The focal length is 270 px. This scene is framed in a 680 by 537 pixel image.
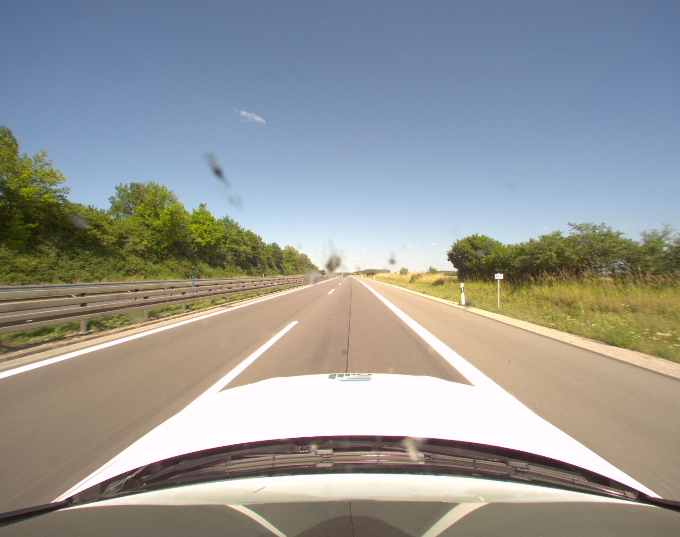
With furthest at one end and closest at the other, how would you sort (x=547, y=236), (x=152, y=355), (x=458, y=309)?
(x=547, y=236)
(x=458, y=309)
(x=152, y=355)

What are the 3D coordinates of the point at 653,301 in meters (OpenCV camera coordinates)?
(8.57, 0.89, 7.18)

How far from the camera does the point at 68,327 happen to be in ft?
22.0

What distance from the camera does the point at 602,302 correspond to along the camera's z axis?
27.6 feet

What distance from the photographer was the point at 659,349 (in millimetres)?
4999

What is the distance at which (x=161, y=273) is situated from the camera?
35.8 meters

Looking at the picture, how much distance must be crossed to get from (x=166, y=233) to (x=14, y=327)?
38.8m

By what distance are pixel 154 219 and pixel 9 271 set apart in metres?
21.0

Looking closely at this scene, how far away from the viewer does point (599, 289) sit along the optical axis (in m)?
9.32

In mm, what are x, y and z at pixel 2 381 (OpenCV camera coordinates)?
(-4980, 1643, 4104)

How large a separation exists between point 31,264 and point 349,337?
92.4 ft

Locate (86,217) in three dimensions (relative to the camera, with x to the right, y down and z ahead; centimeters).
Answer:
(-2480, -488, 2720)

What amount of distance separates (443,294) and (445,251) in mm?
4921

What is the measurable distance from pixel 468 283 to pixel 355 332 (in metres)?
16.2

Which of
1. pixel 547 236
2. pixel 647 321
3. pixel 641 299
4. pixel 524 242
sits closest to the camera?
pixel 647 321

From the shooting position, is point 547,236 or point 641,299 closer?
point 641,299

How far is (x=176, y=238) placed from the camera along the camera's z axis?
45.9 m

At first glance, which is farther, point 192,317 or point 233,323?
point 192,317

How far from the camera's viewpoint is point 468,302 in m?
13.3

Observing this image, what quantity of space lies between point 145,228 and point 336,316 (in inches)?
1455

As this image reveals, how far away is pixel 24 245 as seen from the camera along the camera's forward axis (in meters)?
23.0

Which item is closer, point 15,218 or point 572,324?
point 572,324

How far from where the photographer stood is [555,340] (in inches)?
227
